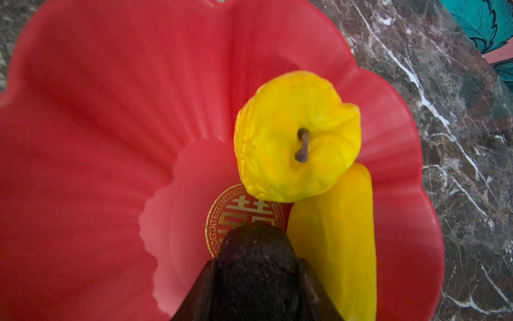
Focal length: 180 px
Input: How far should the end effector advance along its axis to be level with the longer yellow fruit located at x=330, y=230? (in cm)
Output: about 1.2 cm
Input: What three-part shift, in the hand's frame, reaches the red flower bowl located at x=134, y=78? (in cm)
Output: left by 5.6 cm, up by 8.3 cm and forward by 3.4 cm
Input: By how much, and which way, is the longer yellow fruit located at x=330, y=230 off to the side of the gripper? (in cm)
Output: right by 4.3 cm
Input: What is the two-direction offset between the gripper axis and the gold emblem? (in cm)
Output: left by 1.2 cm and up by 0.2 cm
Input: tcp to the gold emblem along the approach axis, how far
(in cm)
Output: about 4.1 cm
